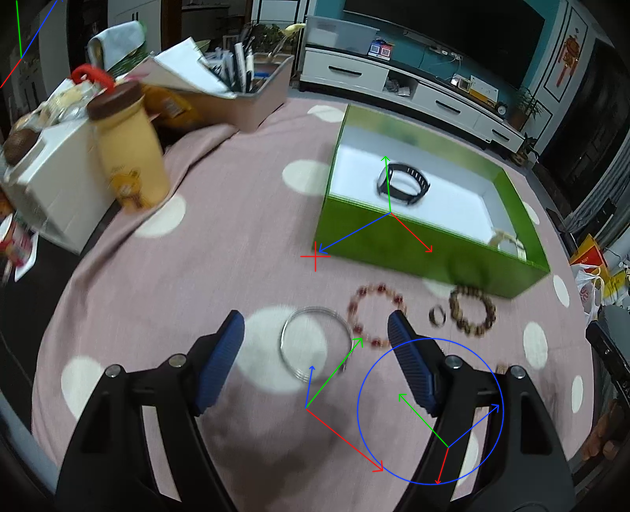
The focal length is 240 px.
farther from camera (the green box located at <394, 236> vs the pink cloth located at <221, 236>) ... The pink cloth.
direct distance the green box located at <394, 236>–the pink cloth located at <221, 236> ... 0.159 m.
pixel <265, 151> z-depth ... 0.311 m.
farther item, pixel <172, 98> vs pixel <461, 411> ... Pixel <172, 98>.
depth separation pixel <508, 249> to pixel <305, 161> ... 0.096 m.
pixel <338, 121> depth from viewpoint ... 0.397 m.
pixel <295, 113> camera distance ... 0.396 m.
